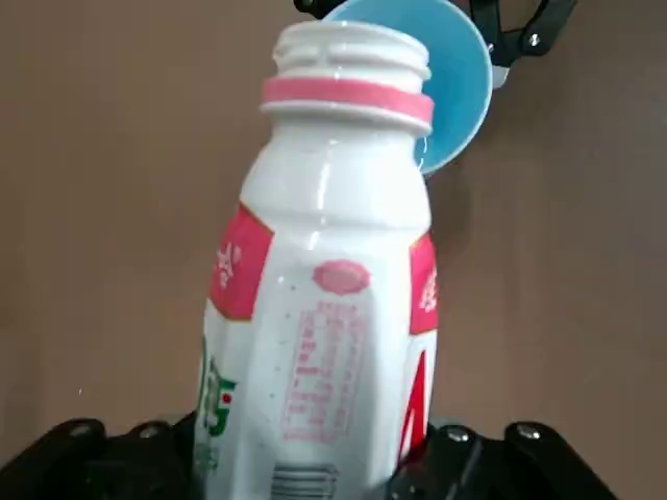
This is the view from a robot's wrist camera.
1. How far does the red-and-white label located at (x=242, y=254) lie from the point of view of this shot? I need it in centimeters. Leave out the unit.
8.7
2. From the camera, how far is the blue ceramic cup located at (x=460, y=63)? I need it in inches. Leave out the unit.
6.3
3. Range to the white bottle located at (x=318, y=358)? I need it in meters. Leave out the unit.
0.085
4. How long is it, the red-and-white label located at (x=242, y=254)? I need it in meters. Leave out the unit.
0.023
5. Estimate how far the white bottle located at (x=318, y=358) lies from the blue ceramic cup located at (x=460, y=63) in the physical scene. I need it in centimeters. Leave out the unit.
13.5
